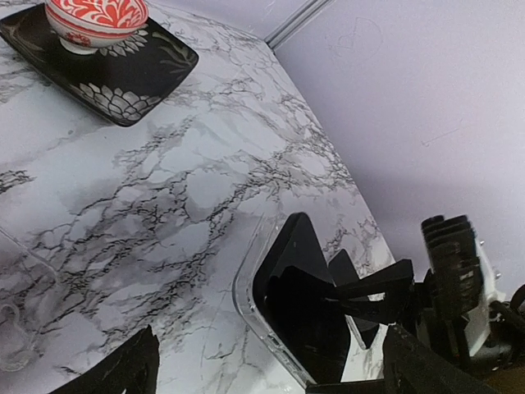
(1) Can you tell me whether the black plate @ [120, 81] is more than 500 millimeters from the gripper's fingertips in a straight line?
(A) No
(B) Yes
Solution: (A)
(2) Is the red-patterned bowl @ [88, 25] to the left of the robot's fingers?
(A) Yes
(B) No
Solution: (A)
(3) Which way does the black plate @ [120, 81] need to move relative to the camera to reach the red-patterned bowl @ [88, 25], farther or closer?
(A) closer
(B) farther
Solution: (A)
